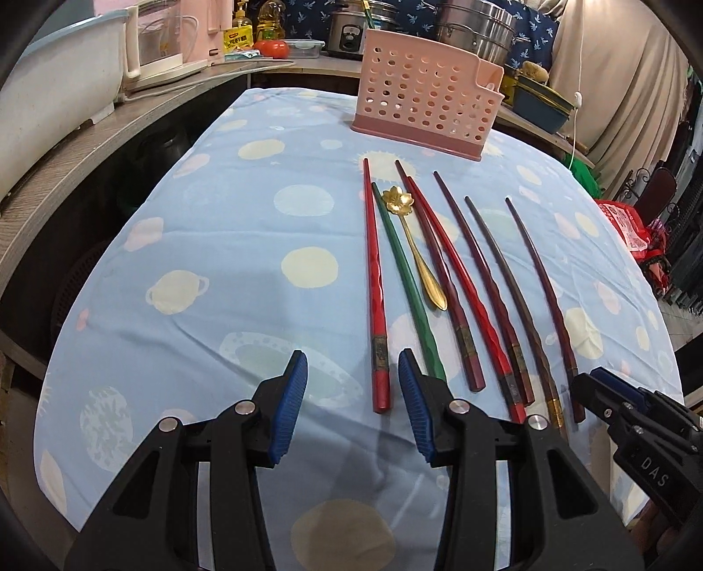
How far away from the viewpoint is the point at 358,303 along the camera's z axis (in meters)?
0.157

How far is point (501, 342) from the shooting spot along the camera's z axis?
15.2cm

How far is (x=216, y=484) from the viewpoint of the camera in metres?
0.044

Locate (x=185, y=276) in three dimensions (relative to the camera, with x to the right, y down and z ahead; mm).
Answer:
(-109, -6, 153)

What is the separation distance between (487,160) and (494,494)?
40.4 cm

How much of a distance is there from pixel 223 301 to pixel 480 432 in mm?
144

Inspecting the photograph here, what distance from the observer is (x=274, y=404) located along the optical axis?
79 millimetres

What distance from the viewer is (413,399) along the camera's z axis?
93 millimetres

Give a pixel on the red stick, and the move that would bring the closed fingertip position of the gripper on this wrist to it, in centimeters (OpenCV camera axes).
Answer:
(376, 280), offset (1.5, -3.7, 3.5)

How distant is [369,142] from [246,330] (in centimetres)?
26.7

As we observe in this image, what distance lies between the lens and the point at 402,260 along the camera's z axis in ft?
0.588

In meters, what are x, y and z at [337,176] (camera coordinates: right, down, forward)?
(-0.014, -0.101, 0.238)

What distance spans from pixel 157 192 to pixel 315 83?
0.587 metres

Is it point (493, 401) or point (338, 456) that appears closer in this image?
point (338, 456)

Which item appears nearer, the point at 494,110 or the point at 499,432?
the point at 499,432

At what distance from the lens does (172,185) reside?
0.701ft

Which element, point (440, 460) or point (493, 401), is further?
point (493, 401)

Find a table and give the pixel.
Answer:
(211, 245)

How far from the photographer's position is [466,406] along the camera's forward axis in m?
0.074
